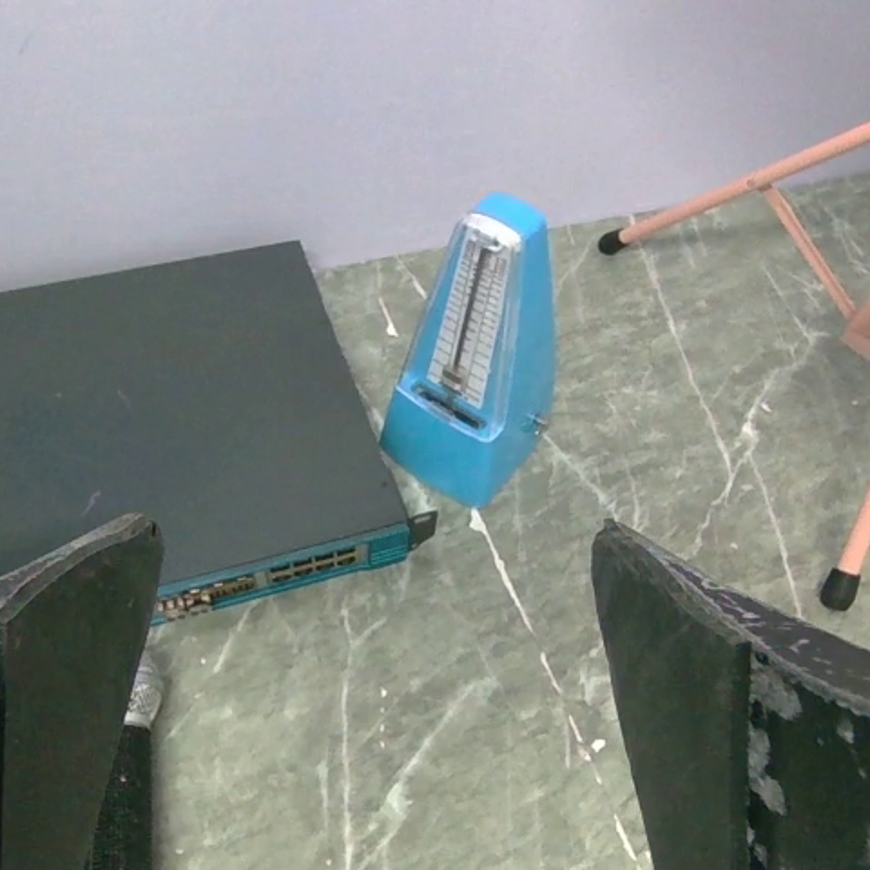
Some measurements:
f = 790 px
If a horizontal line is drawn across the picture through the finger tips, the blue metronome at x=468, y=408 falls above it.
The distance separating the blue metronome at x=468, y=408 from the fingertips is 37 centimeters.
